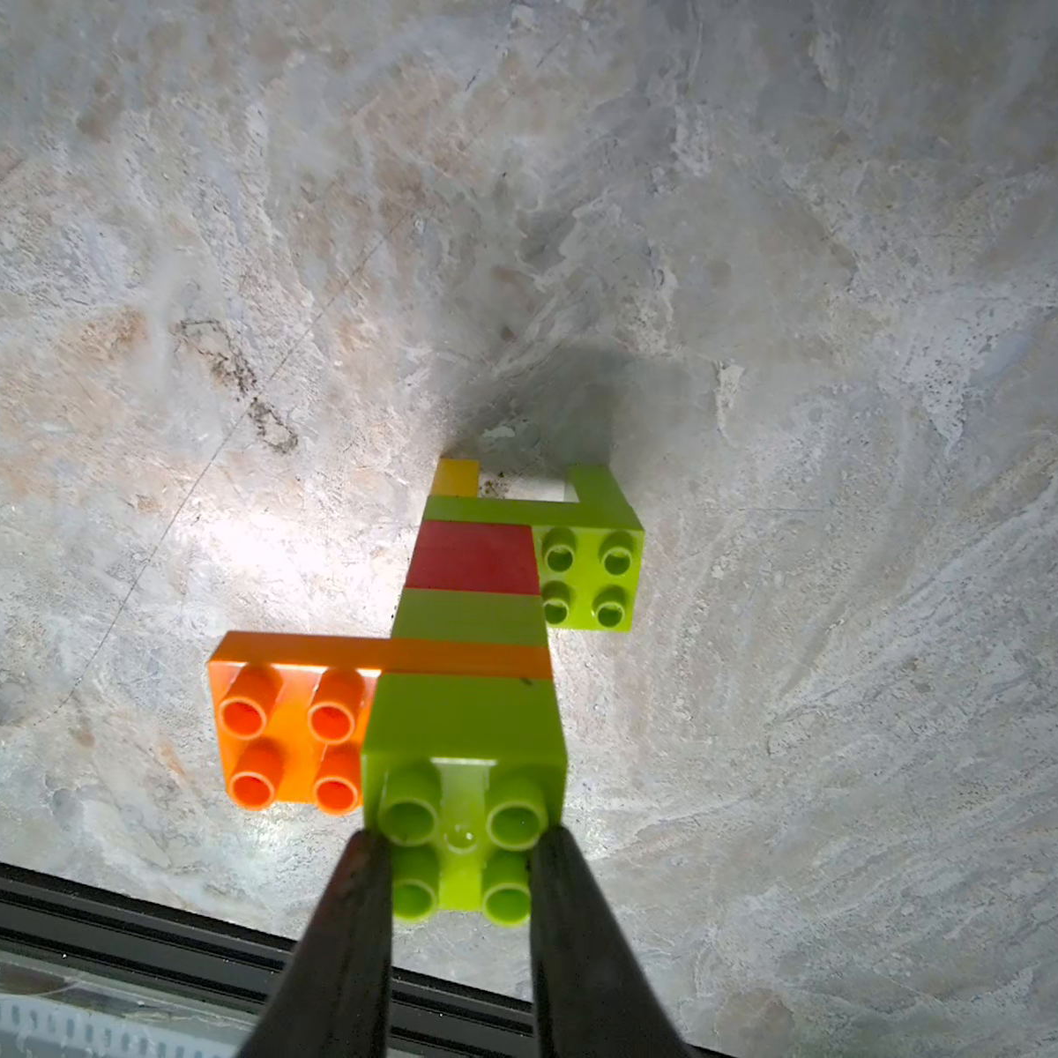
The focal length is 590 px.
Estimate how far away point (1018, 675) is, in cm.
25.1
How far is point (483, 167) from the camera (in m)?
0.184
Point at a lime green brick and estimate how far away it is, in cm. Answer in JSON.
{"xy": [466, 762], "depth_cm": 8.6}
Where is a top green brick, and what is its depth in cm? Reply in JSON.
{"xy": [590, 538], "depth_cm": 17.1}
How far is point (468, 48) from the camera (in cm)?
17.2
